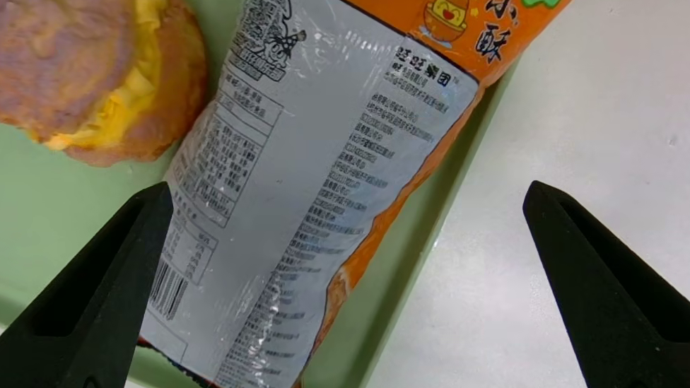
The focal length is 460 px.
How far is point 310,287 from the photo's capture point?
15.0 cm

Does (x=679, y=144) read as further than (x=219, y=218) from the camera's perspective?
Yes

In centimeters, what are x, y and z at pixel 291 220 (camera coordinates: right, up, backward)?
(-1.6, -0.8, -13.7)

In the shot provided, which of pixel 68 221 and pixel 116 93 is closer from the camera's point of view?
pixel 116 93

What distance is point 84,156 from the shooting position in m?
0.156

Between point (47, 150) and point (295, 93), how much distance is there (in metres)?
0.137

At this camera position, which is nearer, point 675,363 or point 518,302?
point 675,363

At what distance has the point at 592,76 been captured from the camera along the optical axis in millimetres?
172

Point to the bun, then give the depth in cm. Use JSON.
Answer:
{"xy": [84, 58], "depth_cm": 13.2}

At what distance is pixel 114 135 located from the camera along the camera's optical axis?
14.8 centimetres

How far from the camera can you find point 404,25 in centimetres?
12.3

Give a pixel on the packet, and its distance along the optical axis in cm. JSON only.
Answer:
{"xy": [304, 191], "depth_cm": 13.4}

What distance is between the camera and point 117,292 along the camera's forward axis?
3.19 inches

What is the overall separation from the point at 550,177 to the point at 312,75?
0.107 m

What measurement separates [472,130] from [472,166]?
1.5 centimetres

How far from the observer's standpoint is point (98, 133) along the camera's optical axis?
0.145 meters

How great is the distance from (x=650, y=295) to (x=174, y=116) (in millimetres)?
144

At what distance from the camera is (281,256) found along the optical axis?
14.1cm

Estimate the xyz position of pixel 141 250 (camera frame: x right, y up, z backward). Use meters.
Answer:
(-0.043, -0.012, -0.094)

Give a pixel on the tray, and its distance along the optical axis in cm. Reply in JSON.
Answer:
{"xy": [394, 276], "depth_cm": 19.2}
